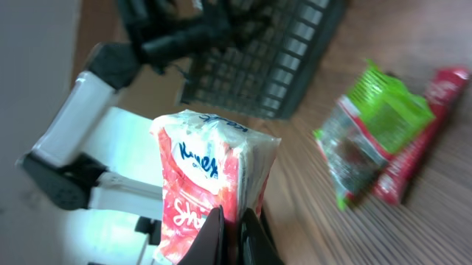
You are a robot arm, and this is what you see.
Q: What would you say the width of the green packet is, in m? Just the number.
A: 0.138
